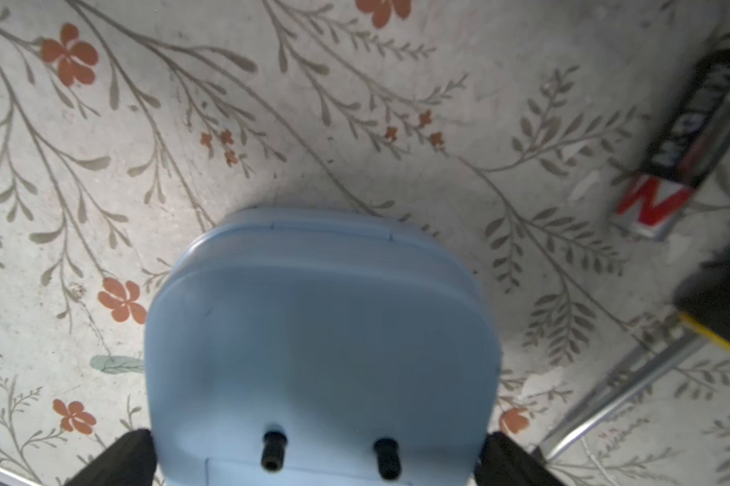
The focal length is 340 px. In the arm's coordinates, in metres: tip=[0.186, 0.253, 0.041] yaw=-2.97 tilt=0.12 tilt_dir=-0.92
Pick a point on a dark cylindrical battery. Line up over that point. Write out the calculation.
Dark cylindrical battery: pixel (710, 130)
Where the gripper would land: (320, 449)
Error right in the picture ≈ 0.093 m
Error up in the picture ≈ 0.079 m
Picture right, in the arm's axes = (cos(yaw), sin(yaw)) = (cos(-2.97), sin(-2.97)) = (-0.985, -0.171)
Picture up, in the arm's axes = (-sin(yaw), cos(yaw)) = (0.171, -0.985)
Move = error right × picture right + error up × picture up = 0.093 × (-0.985, -0.171) + 0.079 × (0.171, -0.985) = (-0.078, -0.094) m
Target = tip + move = (0.186, 0.253) + (-0.078, -0.094) = (0.108, 0.159) m
Length of the move = √((-0.078)² + (-0.094)²) = 0.122 m
Lined up to begin with (within 0.02 m)? 0.122 ≥ 0.02, so no
